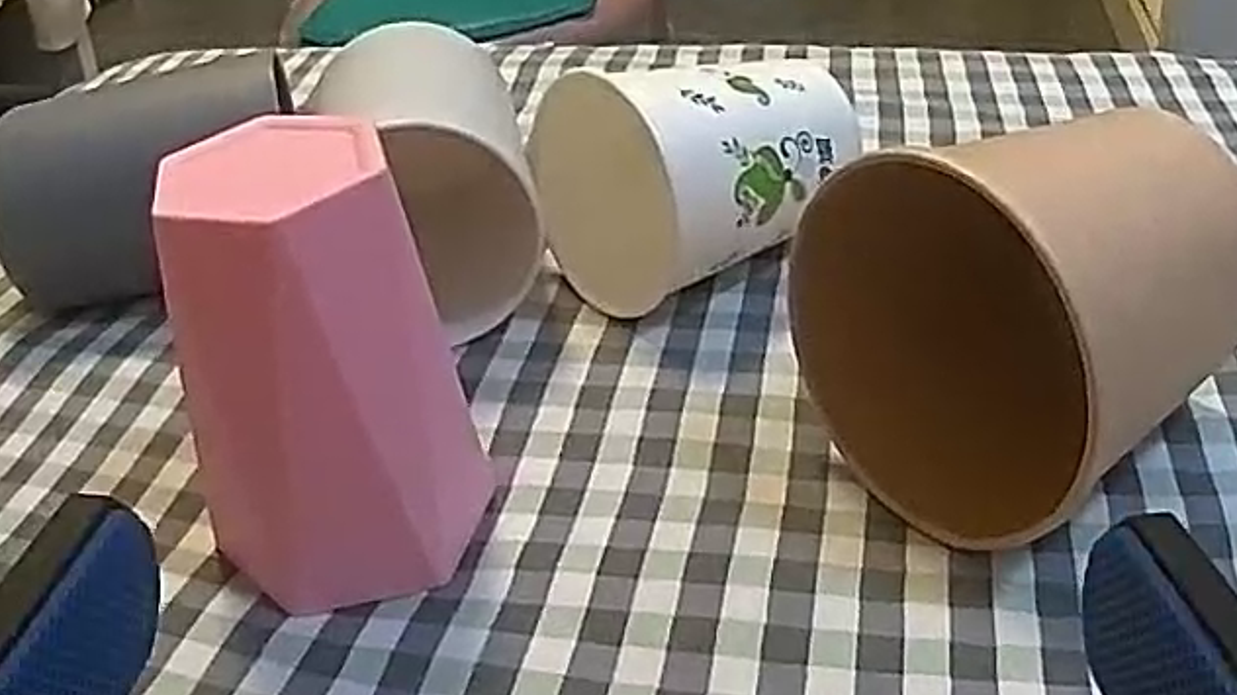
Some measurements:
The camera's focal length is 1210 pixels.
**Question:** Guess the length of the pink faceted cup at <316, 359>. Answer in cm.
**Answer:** Roughly 10.5 cm

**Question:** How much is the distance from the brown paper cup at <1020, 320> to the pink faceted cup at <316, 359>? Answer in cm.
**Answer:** Roughly 18.0 cm

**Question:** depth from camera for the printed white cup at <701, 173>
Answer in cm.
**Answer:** Roughly 31.9 cm

